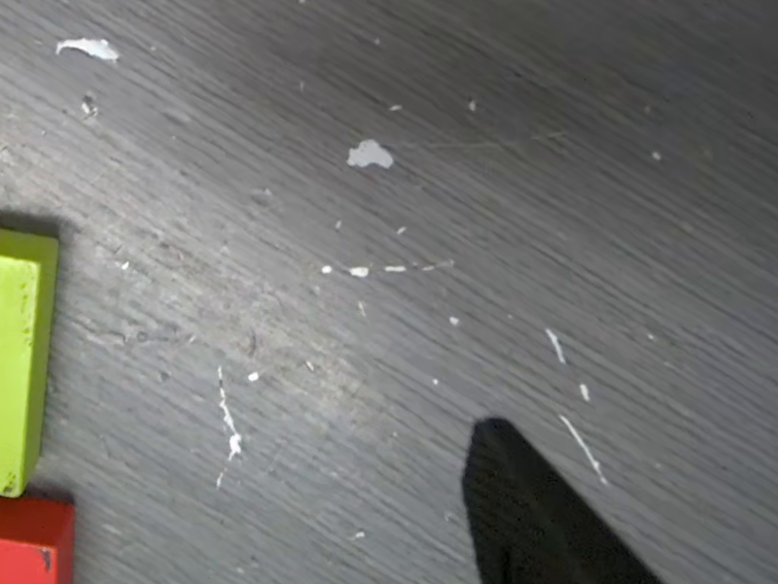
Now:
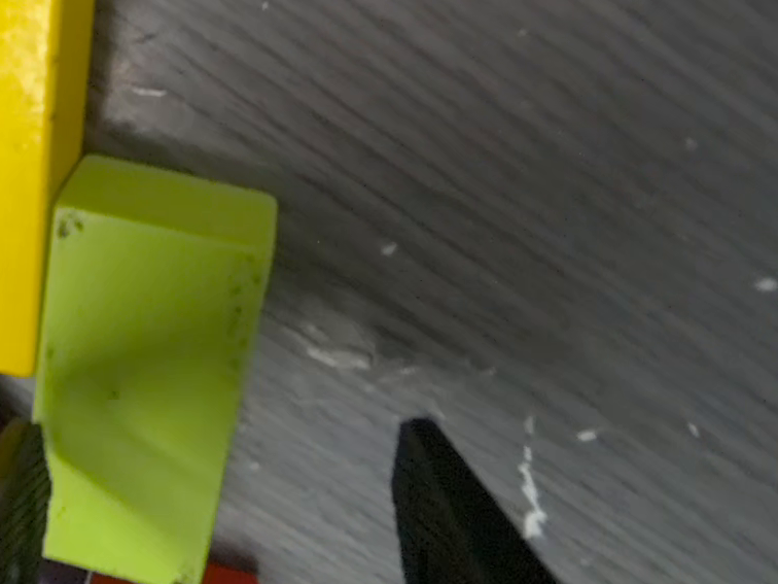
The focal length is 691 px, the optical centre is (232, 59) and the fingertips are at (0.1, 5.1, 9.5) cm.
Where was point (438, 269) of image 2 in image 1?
[152, 276]
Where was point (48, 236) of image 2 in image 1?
out of view
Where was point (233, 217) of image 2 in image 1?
[29, 249]
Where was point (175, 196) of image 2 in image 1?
out of view
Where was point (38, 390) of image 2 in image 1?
out of view
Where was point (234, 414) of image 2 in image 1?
[42, 378]
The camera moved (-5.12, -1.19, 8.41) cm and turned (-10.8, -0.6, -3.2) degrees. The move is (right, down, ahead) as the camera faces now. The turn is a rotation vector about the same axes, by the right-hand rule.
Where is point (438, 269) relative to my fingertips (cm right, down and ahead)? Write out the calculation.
Same point in image 1: (152, 276)
Lens distortion: small
Corrected for the turn = (152, 276) rotated by (10.8, 0.6, 3.2) degrees = (154, 135)
Shift in x = 154 - 438 = -284 px
Pixels from centre = 154 - 232 = -78 px
Depth = (focal length * move right - pixels from centre * move ahead) / shift = (691 * (-5.12) - (-78) * 8.41) / (-284) = (-3537.92 - (-655.98)) / (-284) = -2881.94 / (-284) = 10.1 cm
Right of the camera ≈ 3.0 cm
Down from the camera ≈ 2.9 cm
From the fingertips = (right, down, depth) - fingertips = (3.0, 2.9, 10.1) - (0.1, 5.1, 9.5) = (2.9, -2.2, 0.6) cm
Would the fingertips close on that exact spot? no
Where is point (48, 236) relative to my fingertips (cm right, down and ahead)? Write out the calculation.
Same point in image 1: out of view, so can't triangulate
Depth ≈ 9.4 cm
Right of the camera ≈ -2.5 cm
Down from the camera ≈ 2.2 cm
From the fingertips = (right, down, depth) - fingertips = (-2.5, 2.2, 9.4) - (0.1, 5.1, 9.5) = (-2.6, -2.9, -0.1) cm
Would the fingertips close on that exact spot? no
